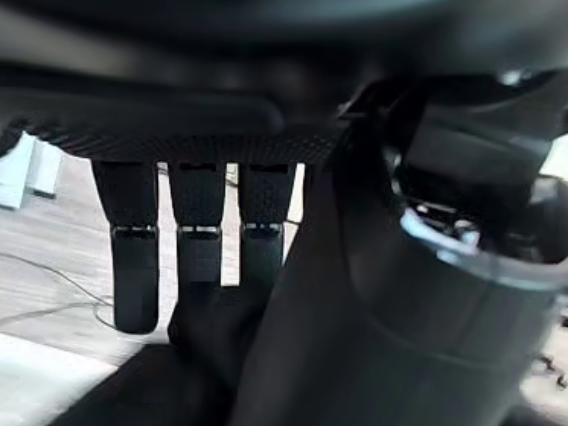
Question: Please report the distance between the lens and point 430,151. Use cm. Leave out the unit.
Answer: 6.6

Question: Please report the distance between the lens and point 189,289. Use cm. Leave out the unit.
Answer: 12.8

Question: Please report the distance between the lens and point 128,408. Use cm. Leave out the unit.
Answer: 10.0

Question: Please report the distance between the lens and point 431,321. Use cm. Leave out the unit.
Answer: 6.2

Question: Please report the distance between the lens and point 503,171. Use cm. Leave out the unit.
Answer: 6.6

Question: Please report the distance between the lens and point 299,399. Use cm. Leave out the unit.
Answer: 7.0

